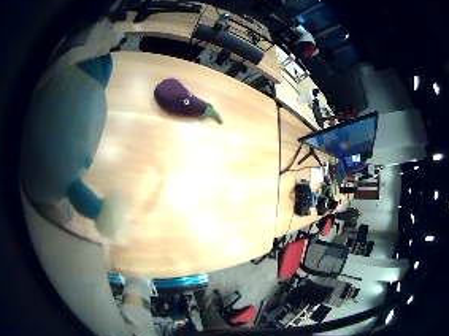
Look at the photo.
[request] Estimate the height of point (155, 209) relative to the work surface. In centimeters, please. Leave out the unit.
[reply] 0.0
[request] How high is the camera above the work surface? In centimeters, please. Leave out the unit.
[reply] 34.4
